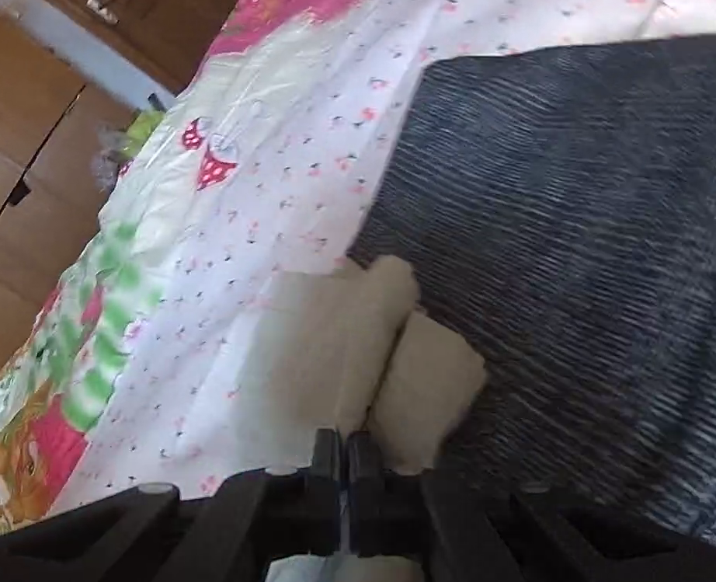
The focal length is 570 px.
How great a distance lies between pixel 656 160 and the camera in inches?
6.65

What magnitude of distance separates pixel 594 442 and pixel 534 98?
0.489 ft

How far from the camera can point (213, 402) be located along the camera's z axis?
13.55 inches

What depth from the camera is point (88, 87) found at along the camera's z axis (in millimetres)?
1924

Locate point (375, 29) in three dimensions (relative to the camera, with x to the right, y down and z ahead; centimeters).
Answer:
(1.6, -22.9, 47.1)

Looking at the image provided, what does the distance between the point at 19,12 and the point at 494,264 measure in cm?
279.0

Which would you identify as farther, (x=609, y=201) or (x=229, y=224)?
(x=229, y=224)

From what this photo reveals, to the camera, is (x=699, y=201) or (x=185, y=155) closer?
(x=699, y=201)

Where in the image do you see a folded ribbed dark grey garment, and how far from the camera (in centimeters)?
(642, 266), 15.3 centimeters

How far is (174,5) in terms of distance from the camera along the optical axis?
96.27 inches

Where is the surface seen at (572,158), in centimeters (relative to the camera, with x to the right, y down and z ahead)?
(7.8, -4.8, 19.6)

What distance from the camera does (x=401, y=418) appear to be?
151mm

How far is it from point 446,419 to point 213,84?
0.772 m

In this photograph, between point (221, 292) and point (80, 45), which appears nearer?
point (221, 292)

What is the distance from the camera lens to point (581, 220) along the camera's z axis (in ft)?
0.584

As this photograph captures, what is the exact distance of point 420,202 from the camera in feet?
0.745

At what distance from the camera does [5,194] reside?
1839mm

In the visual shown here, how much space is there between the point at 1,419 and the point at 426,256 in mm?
1037
